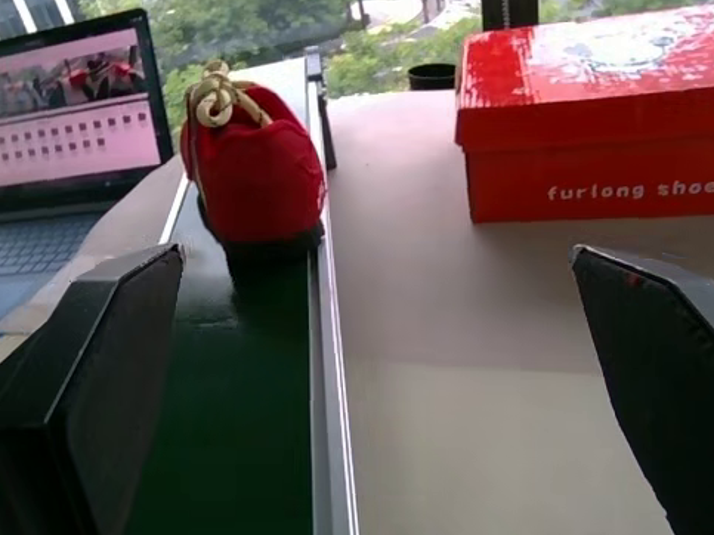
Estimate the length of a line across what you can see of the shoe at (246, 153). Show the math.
Actual span: about 9.6 cm
Opposite edges: (209, 64), (286, 248)
Span in the image = sqrt((286 - 209)^2 + (248 - 64)^2) = 199 px
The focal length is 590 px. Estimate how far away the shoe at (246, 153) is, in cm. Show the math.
Depth = focal length * actual span / span in the image = 590 * 9.6 / 199 = 28.5 cm
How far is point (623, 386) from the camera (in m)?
0.089
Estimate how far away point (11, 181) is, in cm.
72.7
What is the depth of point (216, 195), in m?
0.271
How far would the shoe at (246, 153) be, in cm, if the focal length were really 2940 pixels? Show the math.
Depth = focal length * actual span / span in the image = 2940 * 9.6 / 199 = 141.8 cm
